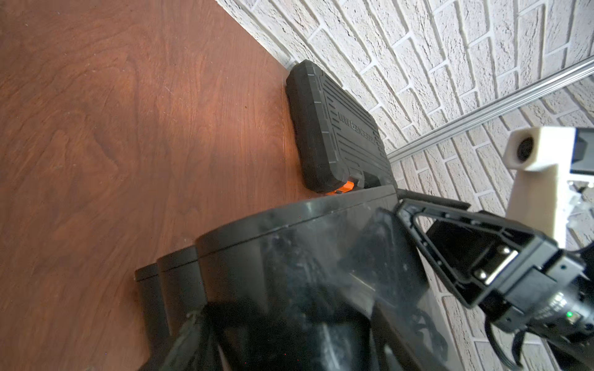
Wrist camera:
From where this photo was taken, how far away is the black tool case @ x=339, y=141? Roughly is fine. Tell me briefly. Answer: 42 centimetres, roughly.
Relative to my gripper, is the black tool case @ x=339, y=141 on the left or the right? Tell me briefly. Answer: Pretty sure it's right.
